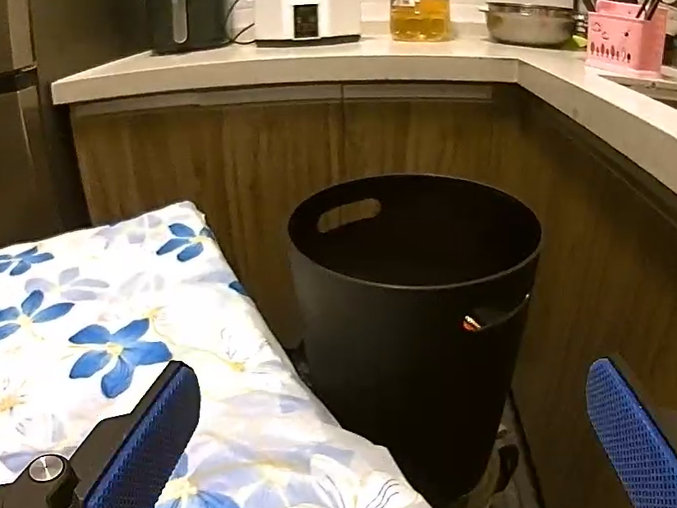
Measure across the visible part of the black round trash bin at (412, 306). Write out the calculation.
Real size ≈ 18.6 cm
Opposite edges: (301, 336), (516, 361)
Apparent size = √((516 - 301)² + (361 - 336)²) = 216 px
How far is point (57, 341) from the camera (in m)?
0.356
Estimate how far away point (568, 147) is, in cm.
72.9
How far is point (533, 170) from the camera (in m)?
0.908
